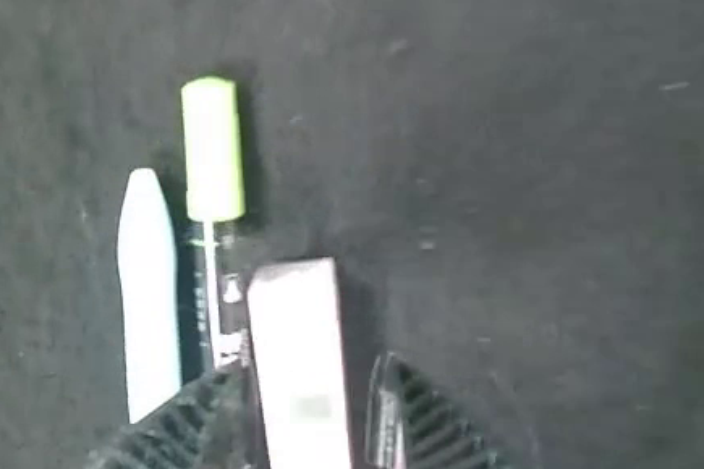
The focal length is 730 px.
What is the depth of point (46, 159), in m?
0.152
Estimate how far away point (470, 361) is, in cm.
16.4
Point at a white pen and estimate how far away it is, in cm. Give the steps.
Pixel: (149, 296)
Edge pixels: (121, 295), (176, 293)
Span in the image = √((176 - 121)² + (295 - 293)²) = 55 px
Actual span ≈ 1.1 cm
Distance from the camera = focal length · actual span / span in the image = 730 · 1.1 / 55 = 14.6 cm
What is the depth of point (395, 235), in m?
0.155
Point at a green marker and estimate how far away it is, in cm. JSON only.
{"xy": [211, 149], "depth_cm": 14.3}
